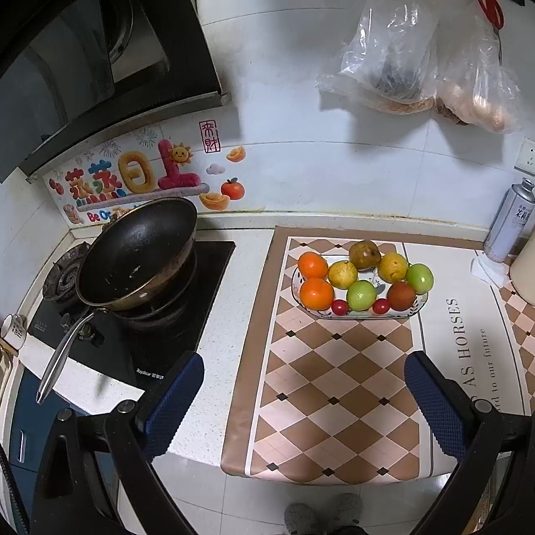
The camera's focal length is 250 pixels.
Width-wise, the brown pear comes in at 0.062 meters.
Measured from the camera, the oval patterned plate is 0.442 meters away.
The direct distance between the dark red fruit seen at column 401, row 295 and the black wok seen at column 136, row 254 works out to 0.587 meters.
